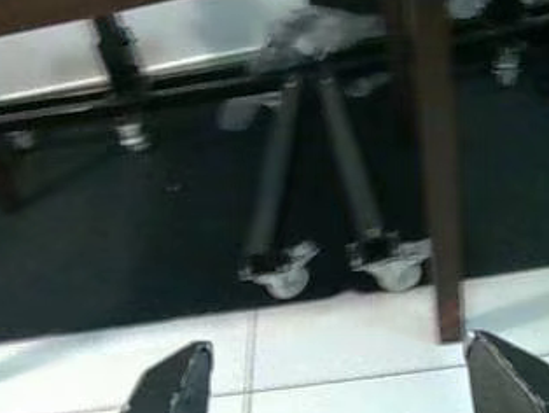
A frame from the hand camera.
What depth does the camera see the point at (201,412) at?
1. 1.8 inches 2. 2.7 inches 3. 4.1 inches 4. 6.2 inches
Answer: 3
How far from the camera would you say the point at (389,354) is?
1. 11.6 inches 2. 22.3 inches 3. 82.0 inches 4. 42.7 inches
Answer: 4
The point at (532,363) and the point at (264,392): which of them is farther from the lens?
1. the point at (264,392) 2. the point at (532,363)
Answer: 1
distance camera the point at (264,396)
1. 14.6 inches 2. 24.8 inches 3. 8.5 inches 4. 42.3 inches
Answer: 4
